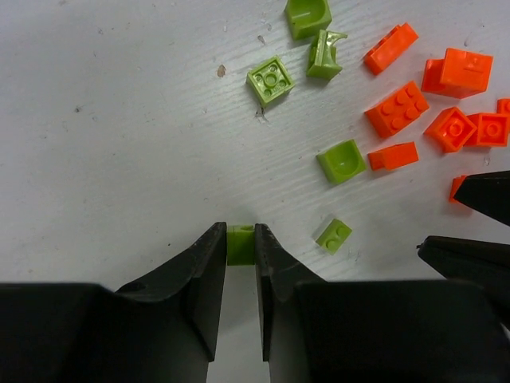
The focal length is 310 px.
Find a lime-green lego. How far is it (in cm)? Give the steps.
Position in the image: (239, 242)
Opposite edges: (241, 225), (241, 265)
Size in pixels = 265 - 225 = 40 px
True size: about 1.8 cm
Depth = focal length * true size / size in pixels = 310 * 1.8 / 40 = 13.9 cm
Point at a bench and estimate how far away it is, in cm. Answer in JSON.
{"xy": [119, 144], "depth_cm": 14.8}
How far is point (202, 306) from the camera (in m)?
0.082
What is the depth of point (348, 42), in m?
0.152
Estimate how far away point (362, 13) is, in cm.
15.1
